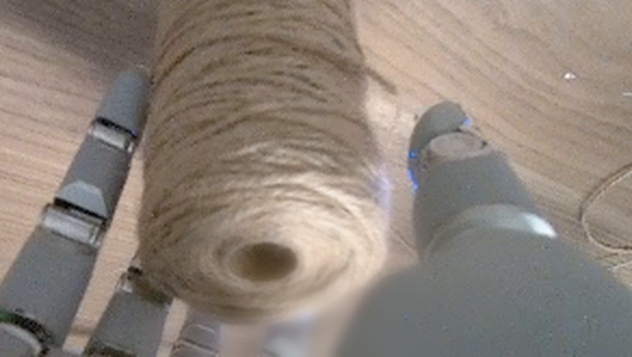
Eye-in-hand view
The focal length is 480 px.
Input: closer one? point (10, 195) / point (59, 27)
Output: point (59, 27)
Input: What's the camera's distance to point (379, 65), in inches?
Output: 8.6
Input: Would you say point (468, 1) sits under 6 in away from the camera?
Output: No
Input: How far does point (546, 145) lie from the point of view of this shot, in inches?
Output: 10.4
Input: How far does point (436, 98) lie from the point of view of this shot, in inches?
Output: 9.2
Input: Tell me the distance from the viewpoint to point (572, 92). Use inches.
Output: 9.5
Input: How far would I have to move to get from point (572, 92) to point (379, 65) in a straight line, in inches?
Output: 3.4
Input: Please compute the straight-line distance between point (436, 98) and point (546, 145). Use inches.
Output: 2.7
